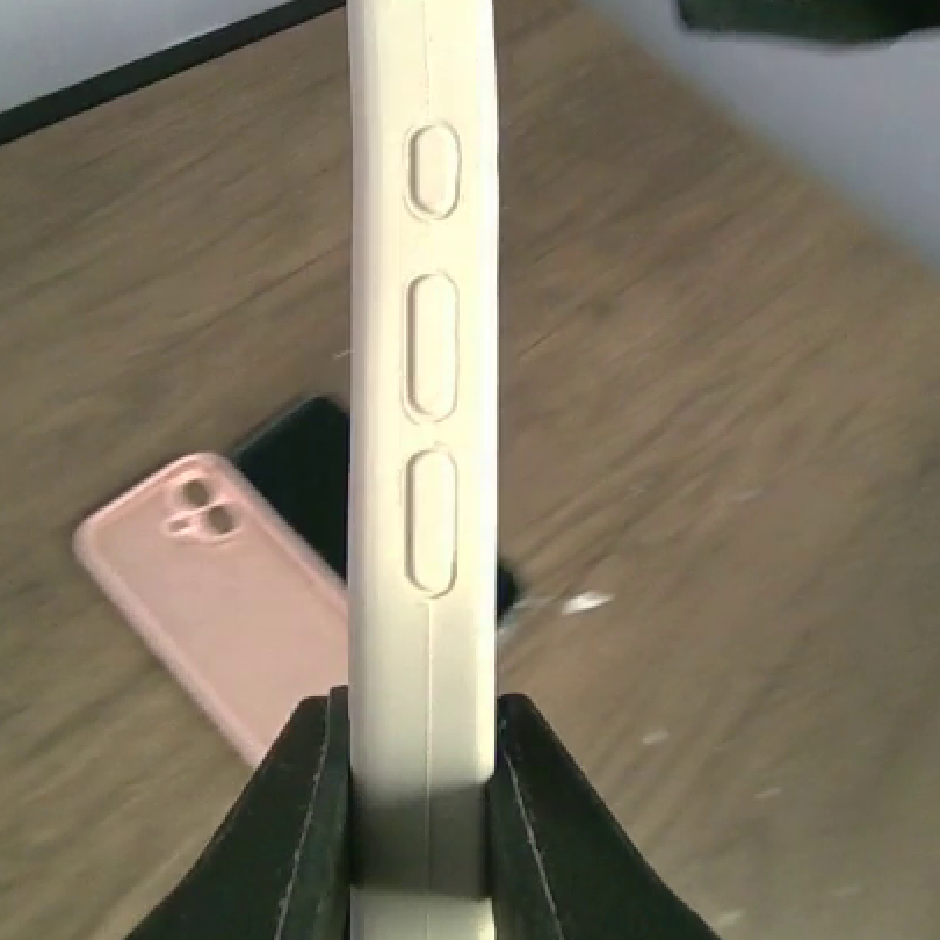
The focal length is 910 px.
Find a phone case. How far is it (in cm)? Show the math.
Pixel: (228, 597)
Edges: (155, 654), (293, 537)
Span in pixels = √((293 - 155)² + (654 - 537)²) = 181 px
Real span ≈ 8.0 cm
Distance = focal length × real span / span in pixels = 910 × 8.0 / 181 = 40.2 cm
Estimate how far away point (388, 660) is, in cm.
7.4
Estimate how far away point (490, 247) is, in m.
0.074
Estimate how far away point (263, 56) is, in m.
0.616
